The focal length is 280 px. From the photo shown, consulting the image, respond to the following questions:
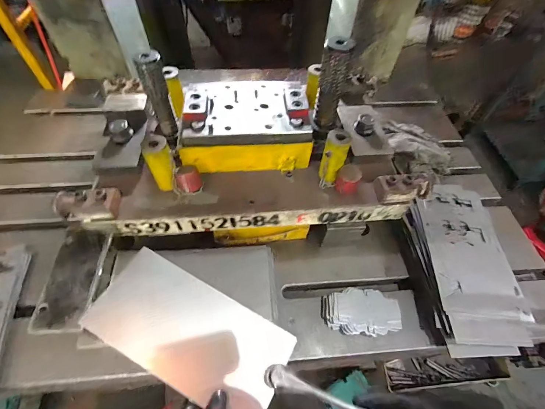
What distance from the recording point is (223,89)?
21.52 inches

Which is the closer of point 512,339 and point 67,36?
point 512,339

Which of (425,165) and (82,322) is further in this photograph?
(425,165)

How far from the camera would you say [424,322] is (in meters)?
0.524

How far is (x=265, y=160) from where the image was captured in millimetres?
526

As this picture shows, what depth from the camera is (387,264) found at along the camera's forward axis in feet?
2.036

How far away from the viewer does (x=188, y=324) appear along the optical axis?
37.4cm

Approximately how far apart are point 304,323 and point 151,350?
26.6 cm

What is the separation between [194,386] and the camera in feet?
1.137

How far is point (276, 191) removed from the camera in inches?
20.38

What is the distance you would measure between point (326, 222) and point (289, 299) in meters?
0.160

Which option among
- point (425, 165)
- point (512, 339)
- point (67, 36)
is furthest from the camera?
point (67, 36)

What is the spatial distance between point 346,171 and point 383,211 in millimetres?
105

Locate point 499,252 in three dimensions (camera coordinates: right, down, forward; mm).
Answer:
(436, 91, 543)

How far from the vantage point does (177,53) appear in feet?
5.180

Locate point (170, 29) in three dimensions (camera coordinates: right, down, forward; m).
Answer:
(-0.542, -0.930, 1.510)

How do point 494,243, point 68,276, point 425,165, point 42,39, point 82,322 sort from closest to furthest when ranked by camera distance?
point 82,322, point 68,276, point 494,243, point 425,165, point 42,39

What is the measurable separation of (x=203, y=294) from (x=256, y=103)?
1.143 feet

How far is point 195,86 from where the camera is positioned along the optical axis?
0.551 meters

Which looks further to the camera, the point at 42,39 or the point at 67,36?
the point at 42,39

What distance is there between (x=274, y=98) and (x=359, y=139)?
191mm

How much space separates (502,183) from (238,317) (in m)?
2.746

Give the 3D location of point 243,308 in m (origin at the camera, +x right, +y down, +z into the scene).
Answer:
(-0.041, 0.146, 0.399)
